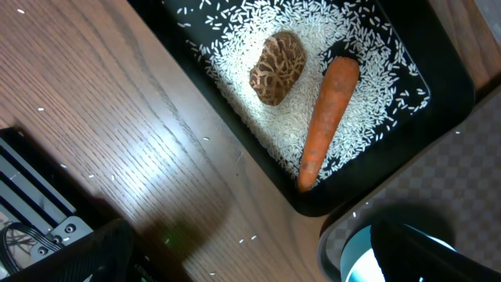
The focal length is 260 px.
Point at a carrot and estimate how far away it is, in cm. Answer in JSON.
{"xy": [341, 74], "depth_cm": 22.1}
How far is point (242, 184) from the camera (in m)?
0.27
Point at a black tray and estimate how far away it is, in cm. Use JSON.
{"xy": [352, 182], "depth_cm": 25.9}
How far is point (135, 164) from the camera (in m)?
0.27
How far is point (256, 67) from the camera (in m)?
0.23
